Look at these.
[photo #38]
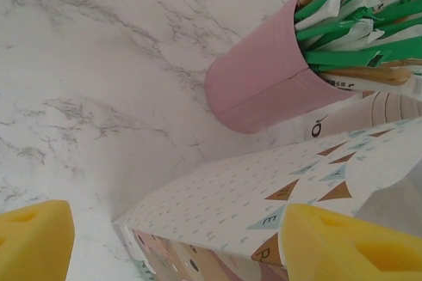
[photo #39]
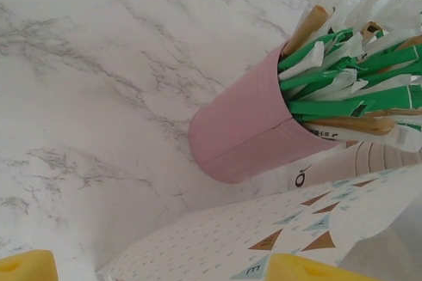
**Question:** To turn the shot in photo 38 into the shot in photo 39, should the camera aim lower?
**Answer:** no

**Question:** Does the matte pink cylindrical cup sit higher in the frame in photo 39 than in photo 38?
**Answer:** no

